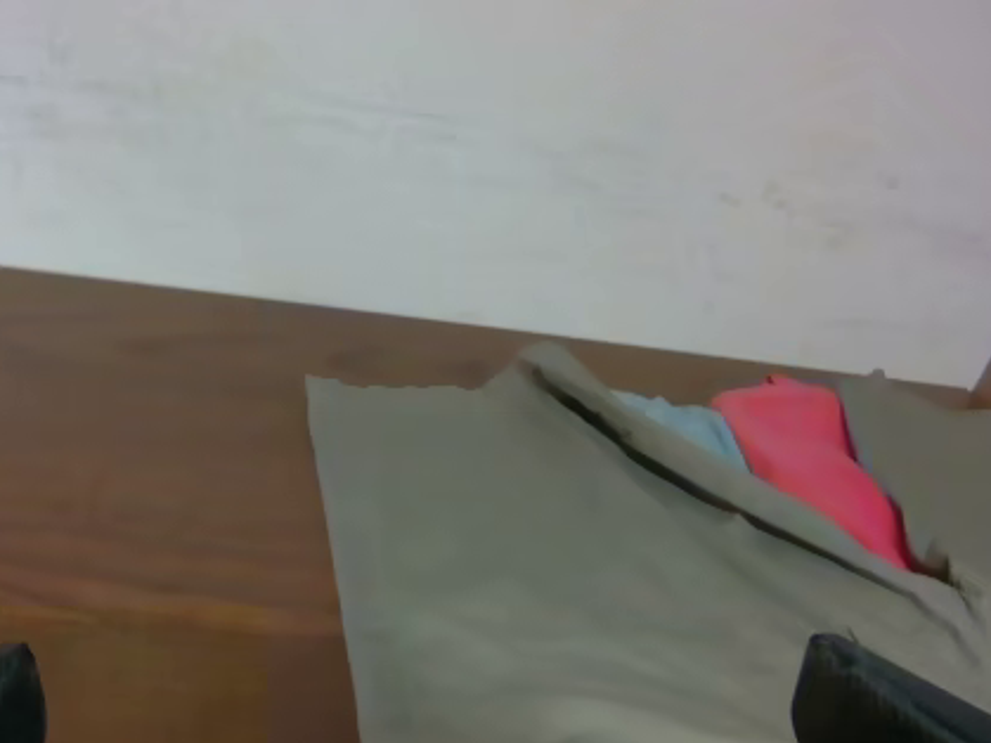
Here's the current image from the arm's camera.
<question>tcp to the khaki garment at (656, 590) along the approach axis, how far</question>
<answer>It's 21.8 cm.</answer>
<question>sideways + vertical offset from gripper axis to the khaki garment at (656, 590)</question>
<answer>Shift 11.1 cm to the right and 14.5 cm down.</answer>
